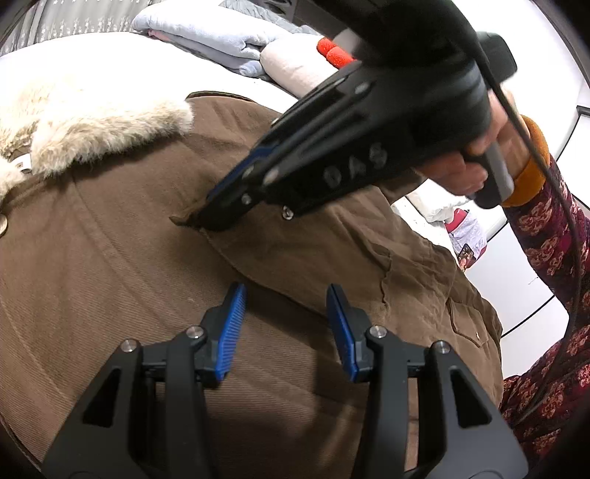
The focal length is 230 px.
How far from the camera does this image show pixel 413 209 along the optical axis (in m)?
0.47

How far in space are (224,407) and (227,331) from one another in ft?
0.12

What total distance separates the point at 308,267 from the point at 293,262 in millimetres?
11

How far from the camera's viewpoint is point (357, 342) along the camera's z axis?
0.07 metres

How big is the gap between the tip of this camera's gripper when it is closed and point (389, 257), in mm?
127

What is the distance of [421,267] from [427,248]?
4.8cm

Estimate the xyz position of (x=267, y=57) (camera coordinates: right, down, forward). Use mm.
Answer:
(-60, -583, 580)

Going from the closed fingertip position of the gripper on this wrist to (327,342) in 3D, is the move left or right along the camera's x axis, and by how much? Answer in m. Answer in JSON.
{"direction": "right", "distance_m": 0.024}

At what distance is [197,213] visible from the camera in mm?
118

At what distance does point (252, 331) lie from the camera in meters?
0.10

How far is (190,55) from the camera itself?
0.54 metres

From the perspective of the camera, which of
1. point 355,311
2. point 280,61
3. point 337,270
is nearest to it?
point 355,311

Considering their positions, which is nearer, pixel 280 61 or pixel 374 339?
pixel 374 339

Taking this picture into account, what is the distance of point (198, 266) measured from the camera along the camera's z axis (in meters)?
0.11

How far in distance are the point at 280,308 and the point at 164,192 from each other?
0.10 metres

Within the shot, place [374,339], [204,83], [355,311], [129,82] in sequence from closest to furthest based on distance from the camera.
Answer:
[374,339]
[355,311]
[129,82]
[204,83]

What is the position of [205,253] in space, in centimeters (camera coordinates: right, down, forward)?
(-4.3, 1.1, 11.6)

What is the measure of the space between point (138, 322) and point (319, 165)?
0.306ft

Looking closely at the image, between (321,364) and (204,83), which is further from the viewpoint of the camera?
(204,83)

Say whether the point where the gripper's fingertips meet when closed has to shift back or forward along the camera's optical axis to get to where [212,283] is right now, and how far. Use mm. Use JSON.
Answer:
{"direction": "back", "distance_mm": 23}

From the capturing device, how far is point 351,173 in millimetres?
67

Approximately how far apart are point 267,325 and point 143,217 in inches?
3.39

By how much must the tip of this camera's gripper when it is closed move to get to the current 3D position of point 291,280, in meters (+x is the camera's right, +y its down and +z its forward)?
(0.003, -0.007, 0.003)

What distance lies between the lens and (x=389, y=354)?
2.50 inches

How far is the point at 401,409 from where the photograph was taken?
41 millimetres

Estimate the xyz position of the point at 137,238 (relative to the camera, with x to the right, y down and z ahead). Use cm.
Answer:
(-7.4, 0.2, 9.6)

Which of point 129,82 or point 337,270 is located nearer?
point 337,270
